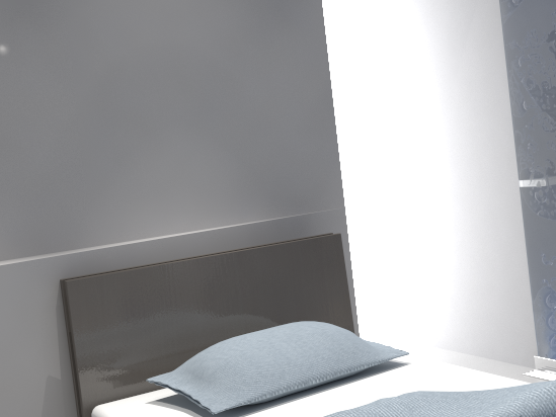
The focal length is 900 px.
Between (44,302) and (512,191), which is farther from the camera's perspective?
(512,191)

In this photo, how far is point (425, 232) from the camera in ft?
15.9

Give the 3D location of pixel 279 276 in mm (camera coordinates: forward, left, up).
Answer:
(3302, -6, -247)

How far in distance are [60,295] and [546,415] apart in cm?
174

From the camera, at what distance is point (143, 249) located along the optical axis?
10.5 ft

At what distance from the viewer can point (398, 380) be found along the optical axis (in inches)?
108

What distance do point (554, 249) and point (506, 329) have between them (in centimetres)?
59

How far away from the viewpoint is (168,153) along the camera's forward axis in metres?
3.35

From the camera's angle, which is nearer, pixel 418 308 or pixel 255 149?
pixel 255 149

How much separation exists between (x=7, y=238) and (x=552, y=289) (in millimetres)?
2325

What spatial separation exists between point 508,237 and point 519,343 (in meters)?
0.52

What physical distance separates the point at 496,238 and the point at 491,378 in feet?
5.85

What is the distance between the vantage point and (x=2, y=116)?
3088mm

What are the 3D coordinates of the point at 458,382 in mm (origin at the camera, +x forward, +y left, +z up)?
(2635, -531, -512)

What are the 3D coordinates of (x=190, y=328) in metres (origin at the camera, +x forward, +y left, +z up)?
(3.14, 0.29, -0.41)

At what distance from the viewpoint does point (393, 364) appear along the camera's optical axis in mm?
2940

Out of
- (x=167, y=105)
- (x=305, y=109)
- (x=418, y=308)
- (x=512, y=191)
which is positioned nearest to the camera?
(x=167, y=105)

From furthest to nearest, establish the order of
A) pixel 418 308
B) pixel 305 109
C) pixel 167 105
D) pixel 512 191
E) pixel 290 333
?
1. pixel 418 308
2. pixel 512 191
3. pixel 305 109
4. pixel 167 105
5. pixel 290 333

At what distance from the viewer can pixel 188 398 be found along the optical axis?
2.70m

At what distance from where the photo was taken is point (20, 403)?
2971 mm

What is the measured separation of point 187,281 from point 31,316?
1.67 feet

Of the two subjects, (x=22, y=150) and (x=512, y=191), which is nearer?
(x=22, y=150)

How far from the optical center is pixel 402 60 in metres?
4.82
